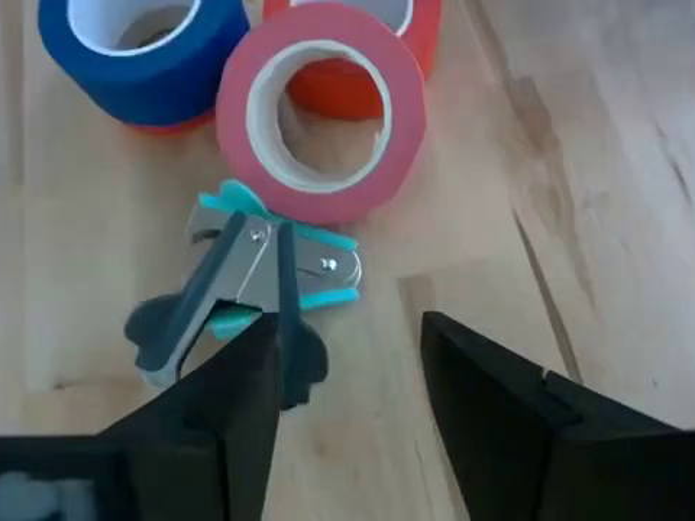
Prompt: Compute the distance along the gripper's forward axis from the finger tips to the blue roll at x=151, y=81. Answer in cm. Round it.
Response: Something like 5 cm.

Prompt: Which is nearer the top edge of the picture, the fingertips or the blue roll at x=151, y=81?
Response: The blue roll at x=151, y=81 is closer to the top edge than the fingertips.

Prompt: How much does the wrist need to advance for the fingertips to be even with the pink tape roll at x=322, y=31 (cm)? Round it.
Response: The pink tape roll at x=322, y=31: 5 cm.

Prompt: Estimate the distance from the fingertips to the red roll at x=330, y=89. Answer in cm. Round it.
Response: 9 cm, roughly.

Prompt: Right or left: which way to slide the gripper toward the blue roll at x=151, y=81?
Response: From what I can see, left.

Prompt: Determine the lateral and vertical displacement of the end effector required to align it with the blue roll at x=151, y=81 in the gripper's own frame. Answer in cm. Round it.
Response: Go 6 cm left and 6 cm up.

